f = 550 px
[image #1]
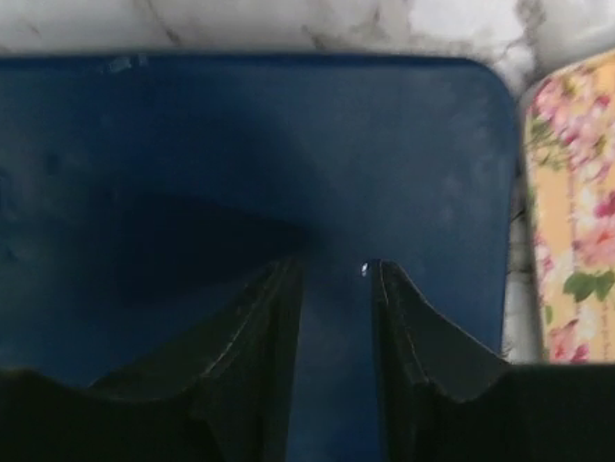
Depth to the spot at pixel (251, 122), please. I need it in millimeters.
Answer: 152 mm.
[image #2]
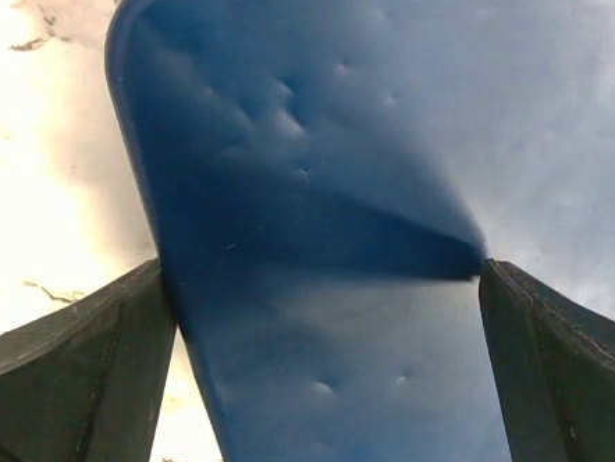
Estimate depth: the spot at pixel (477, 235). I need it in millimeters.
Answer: 146 mm.
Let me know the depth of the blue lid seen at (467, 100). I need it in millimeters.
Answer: 129 mm.
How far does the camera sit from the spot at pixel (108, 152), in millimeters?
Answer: 179 mm.
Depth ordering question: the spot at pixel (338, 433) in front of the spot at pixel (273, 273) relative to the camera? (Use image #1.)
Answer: No.
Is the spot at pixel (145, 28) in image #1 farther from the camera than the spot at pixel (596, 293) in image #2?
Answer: Yes.
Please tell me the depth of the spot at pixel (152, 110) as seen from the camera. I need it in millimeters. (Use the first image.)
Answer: 146 mm.
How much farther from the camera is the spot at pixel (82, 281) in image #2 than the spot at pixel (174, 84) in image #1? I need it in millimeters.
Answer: 49 mm.
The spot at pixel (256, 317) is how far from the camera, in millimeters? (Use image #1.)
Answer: 102 mm.
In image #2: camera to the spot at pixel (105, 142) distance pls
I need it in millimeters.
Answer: 177 mm.
